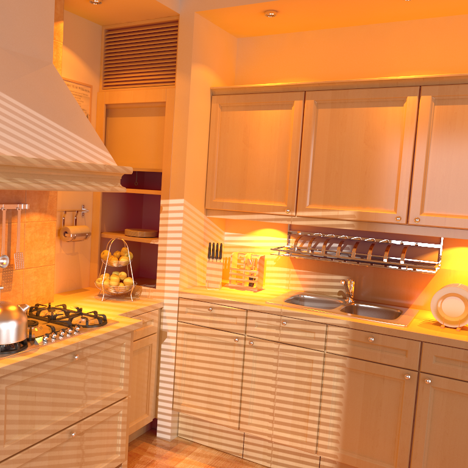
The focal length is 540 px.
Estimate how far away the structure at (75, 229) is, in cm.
338.0
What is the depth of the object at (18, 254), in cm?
282.5
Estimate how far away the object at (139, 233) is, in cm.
360.5
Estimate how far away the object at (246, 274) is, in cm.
349.6
